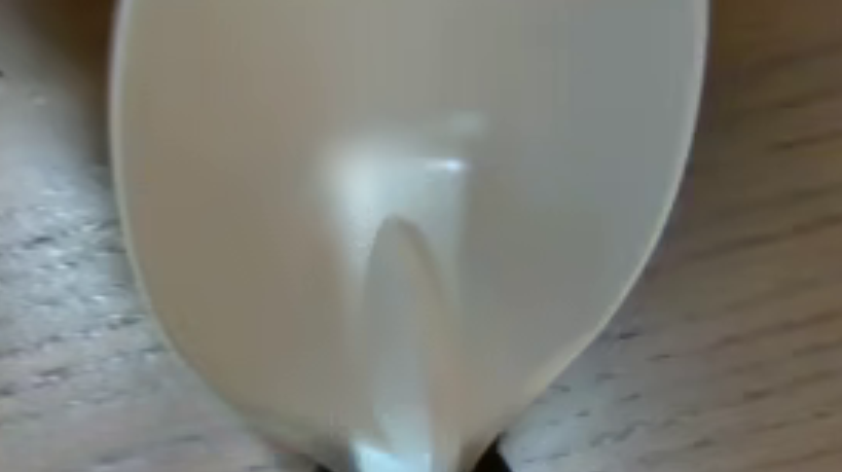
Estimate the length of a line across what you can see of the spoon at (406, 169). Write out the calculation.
Physical span ≈ 4.2 cm
Endpoints: (115, 169), (680, 169)
Apparent span = 680 - 115 = 565 px
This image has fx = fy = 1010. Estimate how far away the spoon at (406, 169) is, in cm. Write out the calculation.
Depth = focal length · physical span / apparent span = 1010 · 4.2 / 565 = 7.5 cm
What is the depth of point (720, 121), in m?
0.07
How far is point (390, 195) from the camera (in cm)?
7.5
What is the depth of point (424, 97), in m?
0.07
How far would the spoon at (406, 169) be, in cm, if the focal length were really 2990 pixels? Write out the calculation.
Depth = focal length · physical span / apparent span = 2990 · 4.2 / 565 = 22.2 cm
